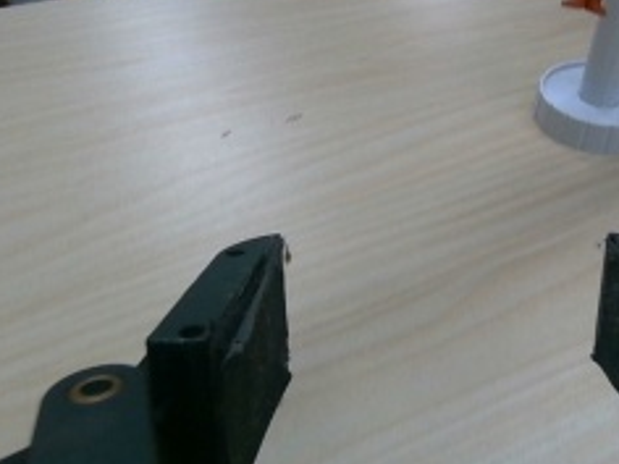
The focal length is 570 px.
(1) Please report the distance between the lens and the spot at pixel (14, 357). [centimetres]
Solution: Its depth is about 19.8 cm.
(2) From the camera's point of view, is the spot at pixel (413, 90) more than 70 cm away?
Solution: no
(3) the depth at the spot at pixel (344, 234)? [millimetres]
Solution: Approximately 221 mm.
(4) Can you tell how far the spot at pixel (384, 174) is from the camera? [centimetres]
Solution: The depth is 24.4 cm.
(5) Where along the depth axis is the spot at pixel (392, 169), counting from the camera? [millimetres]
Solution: About 246 mm from the camera.
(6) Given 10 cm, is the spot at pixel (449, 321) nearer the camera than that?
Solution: no
